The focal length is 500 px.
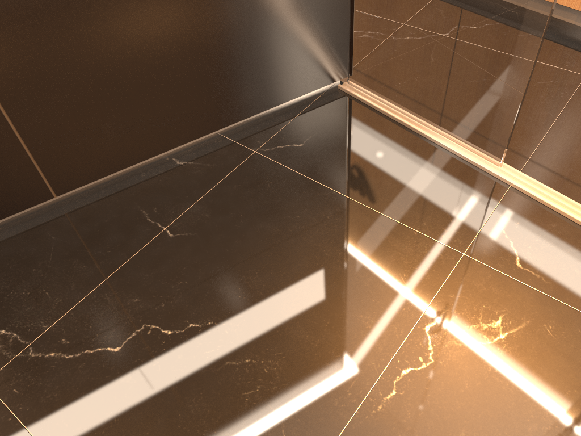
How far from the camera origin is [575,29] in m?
2.74

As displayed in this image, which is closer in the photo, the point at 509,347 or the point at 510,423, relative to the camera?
the point at 510,423

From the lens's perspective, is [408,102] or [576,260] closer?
[576,260]

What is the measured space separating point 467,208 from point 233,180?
0.96 metres

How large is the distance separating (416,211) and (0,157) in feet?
5.17

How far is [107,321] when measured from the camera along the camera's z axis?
173 centimetres

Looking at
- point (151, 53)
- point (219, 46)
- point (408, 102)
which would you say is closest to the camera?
point (151, 53)

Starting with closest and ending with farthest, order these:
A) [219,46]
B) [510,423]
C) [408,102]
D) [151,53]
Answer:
[510,423] → [151,53] → [219,46] → [408,102]

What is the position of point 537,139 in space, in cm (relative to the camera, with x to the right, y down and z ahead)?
(107, -34, 218)

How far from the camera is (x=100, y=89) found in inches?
74.2

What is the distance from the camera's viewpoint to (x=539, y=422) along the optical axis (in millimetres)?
1418

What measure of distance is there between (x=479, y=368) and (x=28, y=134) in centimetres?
175

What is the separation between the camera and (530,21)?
1637mm

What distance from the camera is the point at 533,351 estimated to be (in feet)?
5.11

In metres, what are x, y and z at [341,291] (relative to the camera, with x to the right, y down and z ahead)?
(0.18, 0.26, 1.75)

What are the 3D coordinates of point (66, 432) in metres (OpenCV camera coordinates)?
(-0.67, 0.64, 1.49)

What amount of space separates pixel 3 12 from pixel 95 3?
279 millimetres

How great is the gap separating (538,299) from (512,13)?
0.95m

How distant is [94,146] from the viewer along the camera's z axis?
202 cm

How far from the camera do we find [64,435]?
1489 mm

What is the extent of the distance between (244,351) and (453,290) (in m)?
0.73

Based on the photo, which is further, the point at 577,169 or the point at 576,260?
the point at 577,169

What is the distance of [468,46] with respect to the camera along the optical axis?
1.87 m
